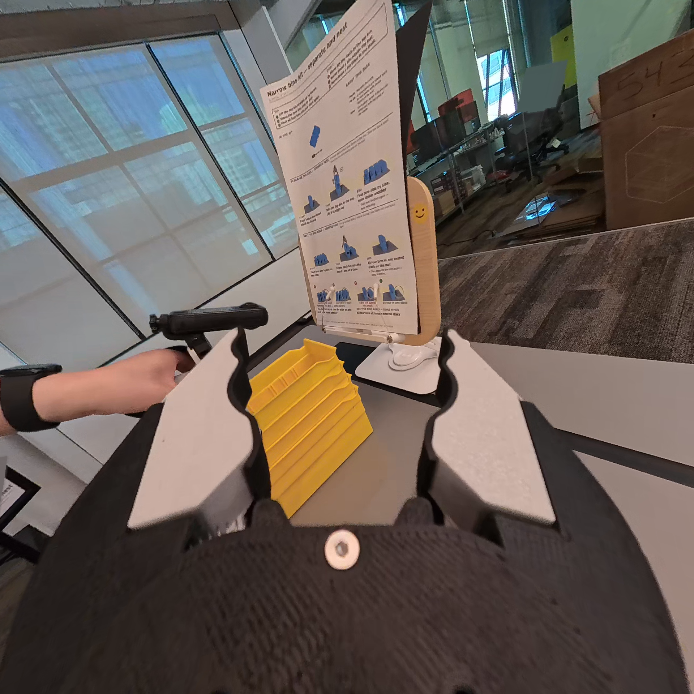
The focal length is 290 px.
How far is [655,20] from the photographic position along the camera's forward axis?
13.342ft

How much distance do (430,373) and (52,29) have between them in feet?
11.663

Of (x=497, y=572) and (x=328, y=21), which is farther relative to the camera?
(x=328, y=21)

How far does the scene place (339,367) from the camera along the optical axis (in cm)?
46.2

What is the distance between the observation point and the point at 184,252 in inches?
111.17

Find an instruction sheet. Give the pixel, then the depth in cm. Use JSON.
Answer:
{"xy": [349, 180], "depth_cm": 45.6}

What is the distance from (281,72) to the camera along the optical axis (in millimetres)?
2841

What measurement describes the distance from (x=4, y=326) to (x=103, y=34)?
2.379 meters

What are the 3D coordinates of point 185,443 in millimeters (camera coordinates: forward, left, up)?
(73, 41, -24)

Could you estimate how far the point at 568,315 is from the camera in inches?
62.55

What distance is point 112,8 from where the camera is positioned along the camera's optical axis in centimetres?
221.4

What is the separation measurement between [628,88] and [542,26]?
5.036 m

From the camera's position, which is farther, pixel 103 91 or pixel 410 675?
pixel 103 91

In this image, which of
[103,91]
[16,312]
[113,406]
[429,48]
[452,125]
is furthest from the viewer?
[429,48]

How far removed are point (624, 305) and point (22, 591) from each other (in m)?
3.820

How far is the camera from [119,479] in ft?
0.215

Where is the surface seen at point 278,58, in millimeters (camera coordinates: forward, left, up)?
(2780, 654, 2752)

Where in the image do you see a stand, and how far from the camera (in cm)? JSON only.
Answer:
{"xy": [409, 368], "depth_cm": 60.3}

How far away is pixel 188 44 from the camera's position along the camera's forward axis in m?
2.680
